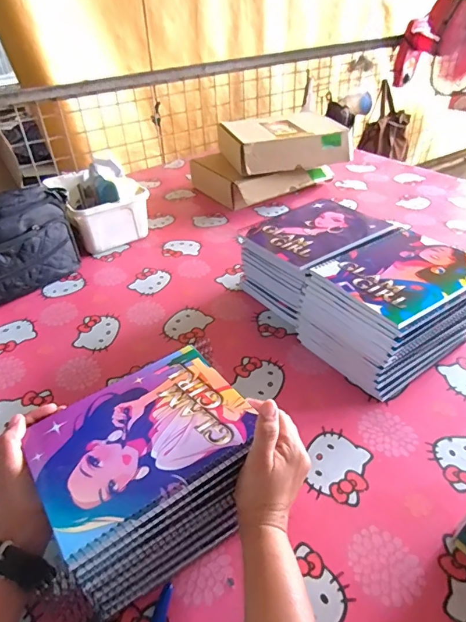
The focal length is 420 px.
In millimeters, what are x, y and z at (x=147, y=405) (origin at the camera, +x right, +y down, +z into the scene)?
(-86, 95, 412)

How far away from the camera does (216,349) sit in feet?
2.053

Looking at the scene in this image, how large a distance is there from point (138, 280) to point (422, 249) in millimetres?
481

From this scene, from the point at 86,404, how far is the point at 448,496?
0.387 meters

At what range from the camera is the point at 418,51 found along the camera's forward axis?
5.496 ft

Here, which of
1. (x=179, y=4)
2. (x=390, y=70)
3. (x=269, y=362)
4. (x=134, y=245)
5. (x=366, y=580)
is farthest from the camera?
(x=390, y=70)

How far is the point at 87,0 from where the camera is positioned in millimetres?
1248

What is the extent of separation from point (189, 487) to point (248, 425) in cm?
7.8

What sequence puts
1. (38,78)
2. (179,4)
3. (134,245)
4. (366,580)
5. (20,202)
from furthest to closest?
(179,4)
(38,78)
(134,245)
(20,202)
(366,580)

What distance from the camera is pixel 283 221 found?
68.8 cm

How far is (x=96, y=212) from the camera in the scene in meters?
0.820

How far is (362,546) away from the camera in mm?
402

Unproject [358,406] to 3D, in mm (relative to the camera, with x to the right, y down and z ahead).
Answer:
(161, 124, 540)

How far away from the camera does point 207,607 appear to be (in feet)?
1.195

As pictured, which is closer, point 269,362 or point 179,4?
point 269,362

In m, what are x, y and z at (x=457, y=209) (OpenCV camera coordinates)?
(0.514, -0.231, 0.987)

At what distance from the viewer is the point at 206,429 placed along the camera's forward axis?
1.269 ft

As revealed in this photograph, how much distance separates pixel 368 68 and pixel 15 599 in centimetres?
189.9

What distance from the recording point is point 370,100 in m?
1.693

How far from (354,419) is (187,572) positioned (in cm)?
26.2

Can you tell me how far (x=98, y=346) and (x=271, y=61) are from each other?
4.122ft

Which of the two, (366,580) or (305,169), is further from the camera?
(305,169)

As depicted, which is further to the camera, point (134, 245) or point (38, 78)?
point (38, 78)
